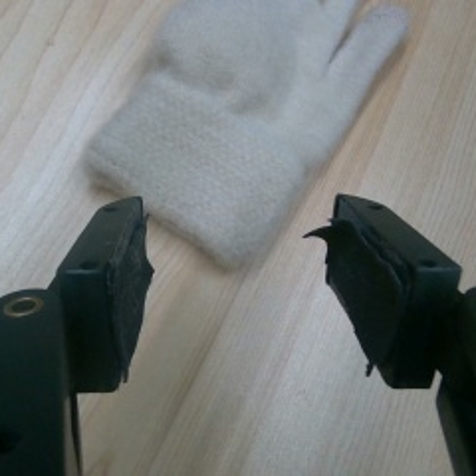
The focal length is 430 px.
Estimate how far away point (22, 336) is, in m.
0.065
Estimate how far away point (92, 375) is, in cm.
8.1
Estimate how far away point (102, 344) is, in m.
0.079
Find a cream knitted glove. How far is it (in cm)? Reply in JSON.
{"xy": [233, 121], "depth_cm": 17.0}
